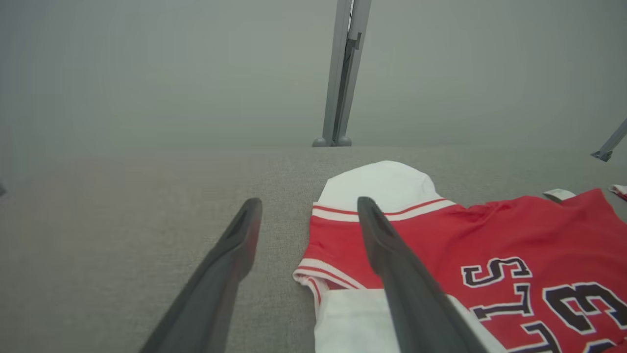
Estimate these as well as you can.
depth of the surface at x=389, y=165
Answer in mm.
317
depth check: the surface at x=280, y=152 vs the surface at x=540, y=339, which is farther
surface at x=280, y=152
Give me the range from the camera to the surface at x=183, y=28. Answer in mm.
503
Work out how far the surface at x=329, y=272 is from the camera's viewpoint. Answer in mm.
190
